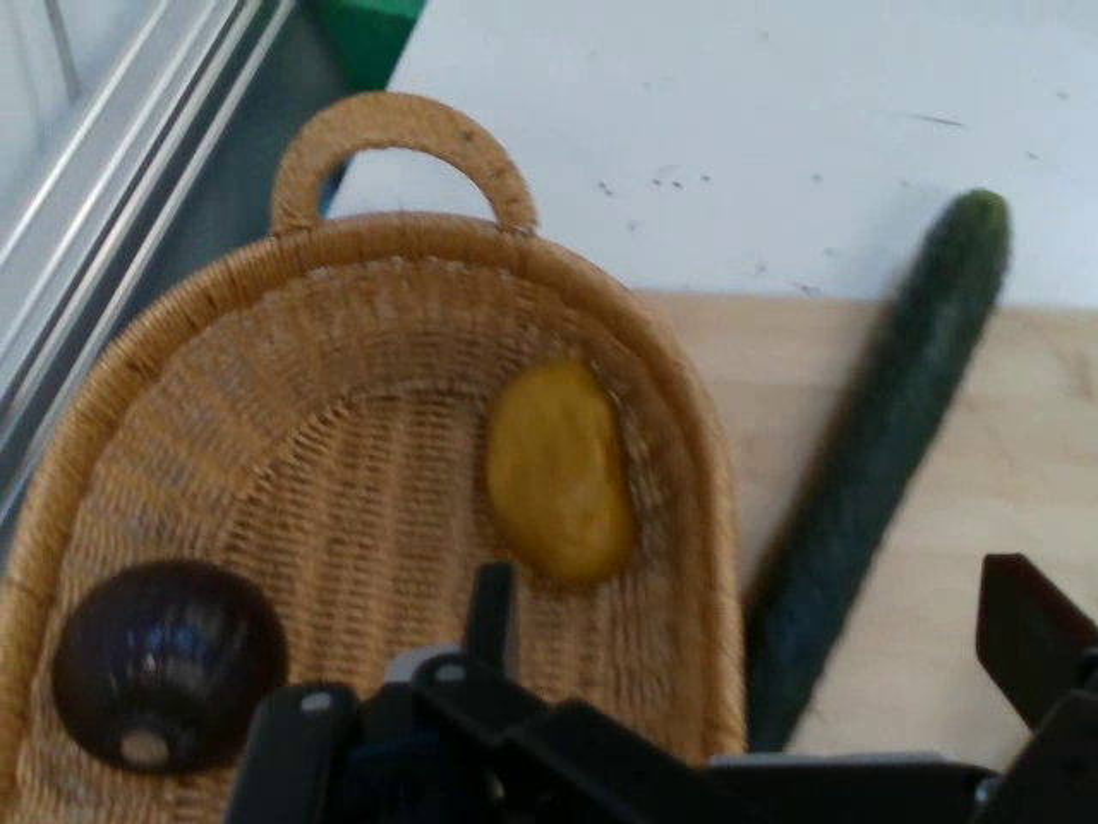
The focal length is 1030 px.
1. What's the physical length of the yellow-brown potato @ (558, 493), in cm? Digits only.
8.9
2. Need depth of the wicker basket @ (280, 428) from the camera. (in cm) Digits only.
46.8
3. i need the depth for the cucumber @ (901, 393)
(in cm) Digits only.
42.2
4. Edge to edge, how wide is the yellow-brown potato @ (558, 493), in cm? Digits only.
5.3
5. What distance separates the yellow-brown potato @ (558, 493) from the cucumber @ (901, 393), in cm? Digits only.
14.7
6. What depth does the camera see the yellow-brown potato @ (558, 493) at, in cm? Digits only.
39.5
